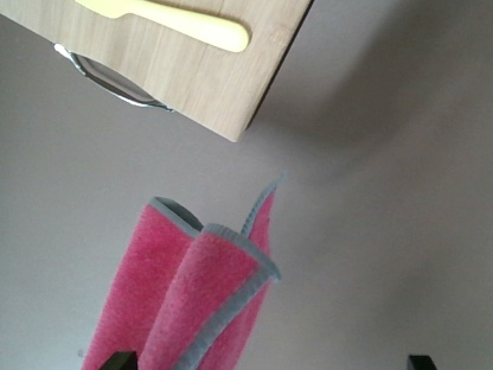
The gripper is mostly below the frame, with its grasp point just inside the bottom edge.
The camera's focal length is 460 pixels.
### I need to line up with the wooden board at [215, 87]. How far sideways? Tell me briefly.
For the wooden board: 2.4in to the left.

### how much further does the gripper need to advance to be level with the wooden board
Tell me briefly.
8.9in more.

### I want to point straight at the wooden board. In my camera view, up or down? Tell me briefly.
Up, in its own frame.

